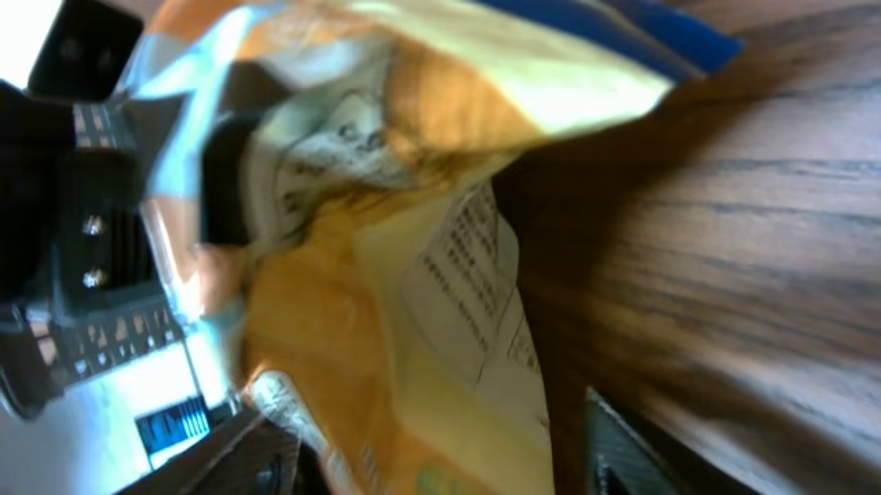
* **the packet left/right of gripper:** Left.
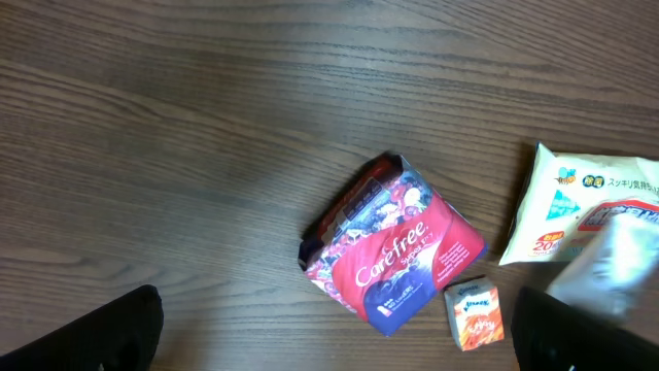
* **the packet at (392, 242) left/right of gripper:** Right.
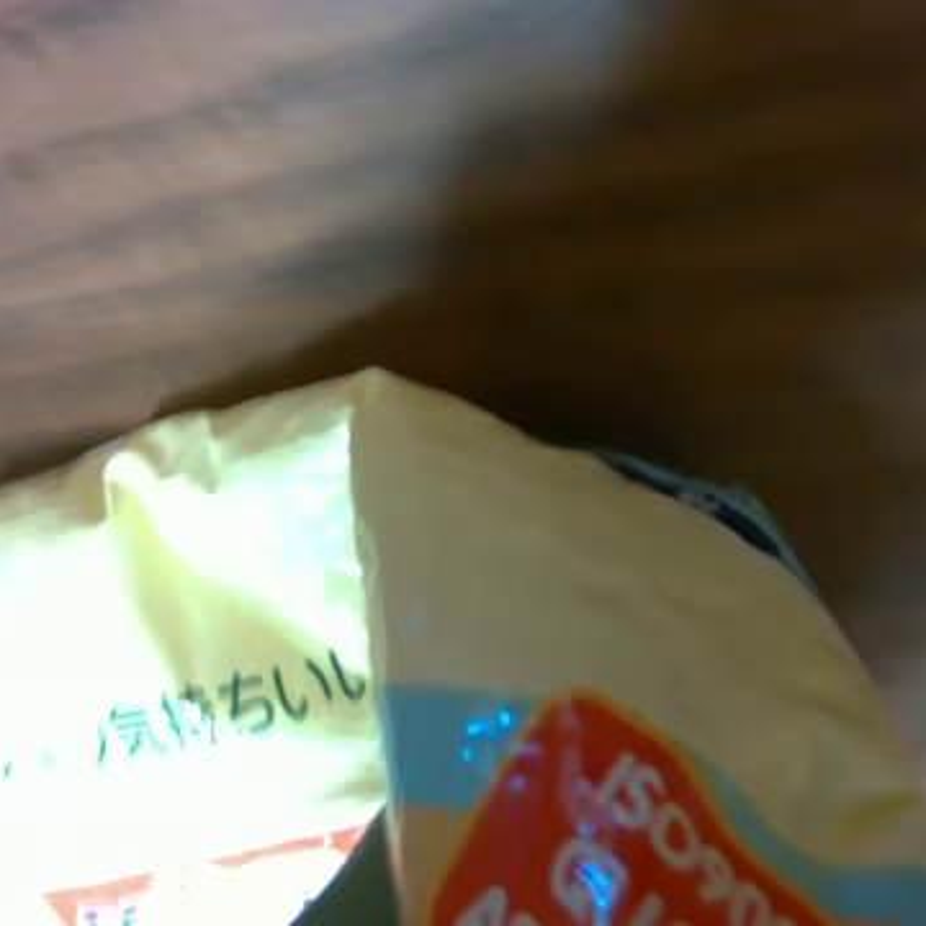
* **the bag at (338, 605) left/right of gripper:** Left.
